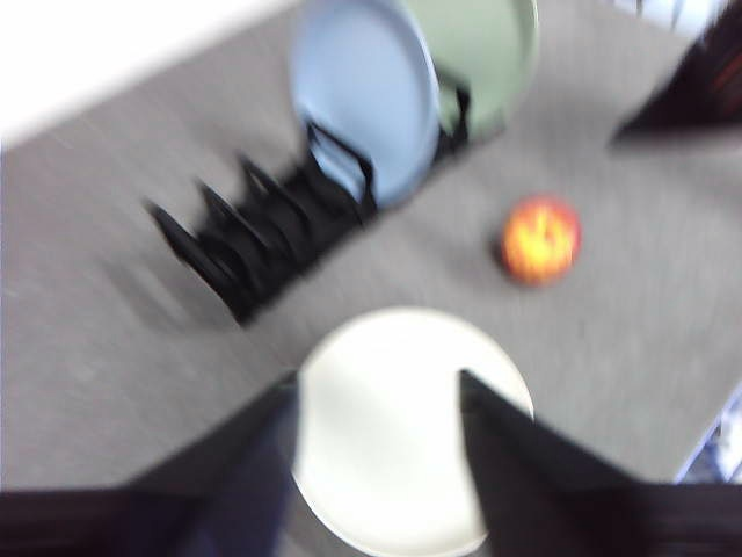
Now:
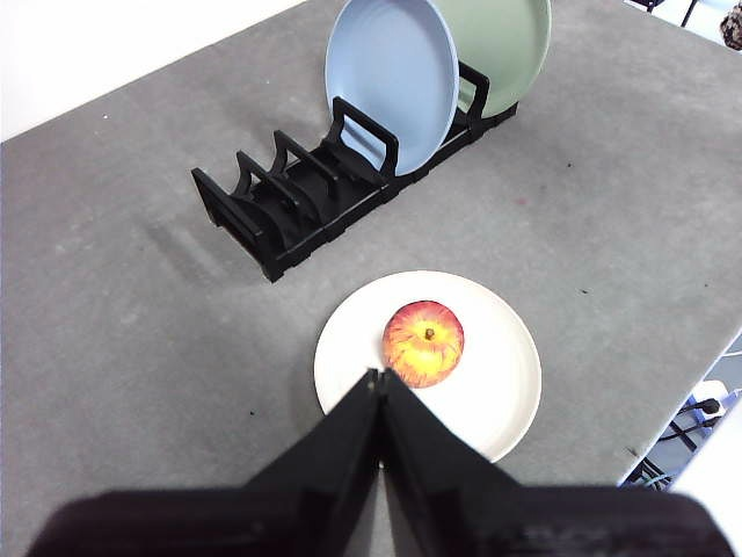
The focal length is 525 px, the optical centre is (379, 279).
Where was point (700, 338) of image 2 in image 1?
[709, 380]
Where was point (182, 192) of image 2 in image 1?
[145, 226]
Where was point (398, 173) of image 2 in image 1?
[379, 204]
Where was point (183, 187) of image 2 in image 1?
[146, 221]
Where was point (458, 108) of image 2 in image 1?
[442, 131]
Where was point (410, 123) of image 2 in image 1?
[388, 148]
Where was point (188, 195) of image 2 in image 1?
[151, 230]
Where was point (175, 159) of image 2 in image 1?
[138, 190]
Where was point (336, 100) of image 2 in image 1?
[308, 121]
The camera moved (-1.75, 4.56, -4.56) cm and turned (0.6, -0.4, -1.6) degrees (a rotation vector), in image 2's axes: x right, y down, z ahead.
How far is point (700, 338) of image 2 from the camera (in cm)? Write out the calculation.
In image 1: (709, 380)
Lens distortion: small
Without the rotation = (709, 380) rotated by (-0.6, 0.4, 1.6) degrees = (712, 395)
Shift in y = 395 - 338 = 57 px
Pixels from centre = 395 - 279 = 116 px
Depth = (focal length * move down - pixels from centre * move ahead) / shift = (525 * 4.56 - 116 * (-4.56)) / 57 = (2394 - (-528.96)) / 57 = 2922.96 / 57 = 51.3 cm
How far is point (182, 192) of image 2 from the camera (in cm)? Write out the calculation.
In image 1: (145, 226)
Lens distortion: small
Without the rotation = (145, 226) rotated by (-0.6, 0.4, 1.6) degrees = (151, 225)
Shift in y = 225 - 192 = 33 px
Pixels from centre = 225 - 279 = -54 px
Depth = (focal length * move down - pixels from centre * move ahead) / shift = (525 * 4.56 - (-54) * (-4.56)) / 33 = (2394 - 246.24) / 33 = 2147.76 / 33 = 65.1 cm
